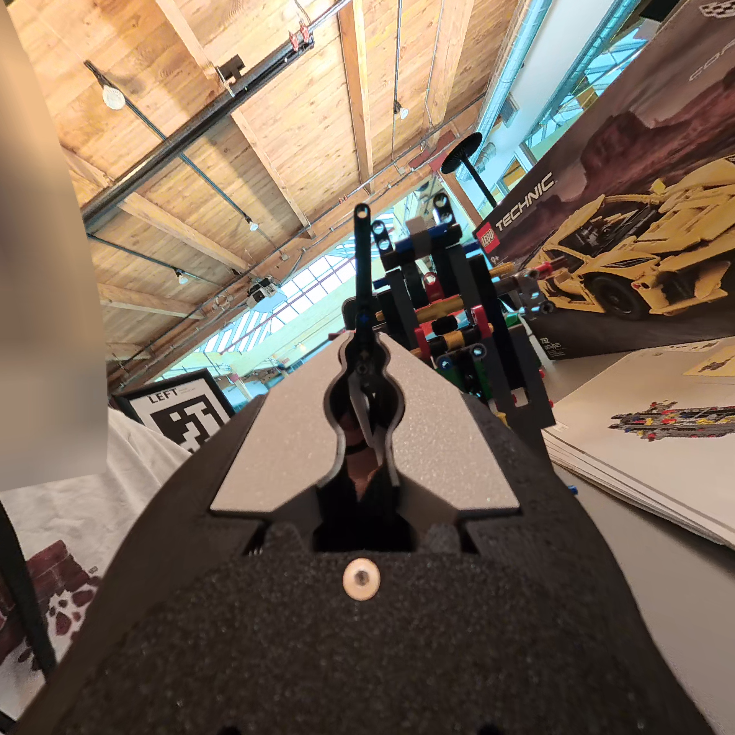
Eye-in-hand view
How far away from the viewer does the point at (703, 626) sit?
Maybe 13.7 centimeters.

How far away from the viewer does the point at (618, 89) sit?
Maybe 26.9 centimeters.

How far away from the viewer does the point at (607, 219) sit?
Maybe 33.1 centimeters.

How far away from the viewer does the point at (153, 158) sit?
Maybe 232.1 centimeters.

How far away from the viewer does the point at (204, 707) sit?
Maybe 3.8 centimeters.

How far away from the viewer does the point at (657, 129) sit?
Maybe 26.2 centimeters.

